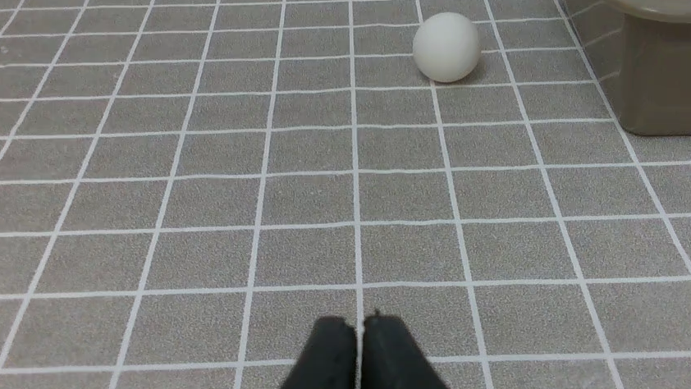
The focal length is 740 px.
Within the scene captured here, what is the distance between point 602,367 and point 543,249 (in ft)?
0.211

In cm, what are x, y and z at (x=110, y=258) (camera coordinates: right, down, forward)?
(-10.4, 2.8, 33.0)

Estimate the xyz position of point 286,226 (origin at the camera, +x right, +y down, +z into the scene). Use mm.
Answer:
(-27, 15, 345)

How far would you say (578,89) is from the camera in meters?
0.430

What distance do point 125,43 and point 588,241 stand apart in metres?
0.311

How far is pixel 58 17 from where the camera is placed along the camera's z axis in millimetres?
504

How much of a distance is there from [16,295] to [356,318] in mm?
144

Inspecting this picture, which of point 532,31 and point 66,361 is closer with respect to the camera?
point 66,361

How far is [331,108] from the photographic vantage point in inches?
16.50

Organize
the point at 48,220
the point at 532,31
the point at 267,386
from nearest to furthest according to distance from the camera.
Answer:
the point at 267,386, the point at 48,220, the point at 532,31

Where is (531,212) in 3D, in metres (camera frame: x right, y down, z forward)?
(0.088, 0.008, 0.350)

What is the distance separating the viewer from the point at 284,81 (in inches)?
17.35

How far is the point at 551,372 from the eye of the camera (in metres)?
0.282

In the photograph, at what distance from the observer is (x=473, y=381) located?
11.00 inches

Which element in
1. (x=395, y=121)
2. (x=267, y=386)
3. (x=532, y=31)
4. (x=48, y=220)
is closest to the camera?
(x=267, y=386)

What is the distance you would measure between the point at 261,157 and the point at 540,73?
0.178 m

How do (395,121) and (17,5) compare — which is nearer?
(395,121)

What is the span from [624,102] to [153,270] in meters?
0.248

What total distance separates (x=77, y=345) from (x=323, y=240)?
0.112 m

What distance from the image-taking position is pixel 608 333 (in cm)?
29.6

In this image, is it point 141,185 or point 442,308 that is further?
point 141,185

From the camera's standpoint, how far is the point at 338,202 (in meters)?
0.358

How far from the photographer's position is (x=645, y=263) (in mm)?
325
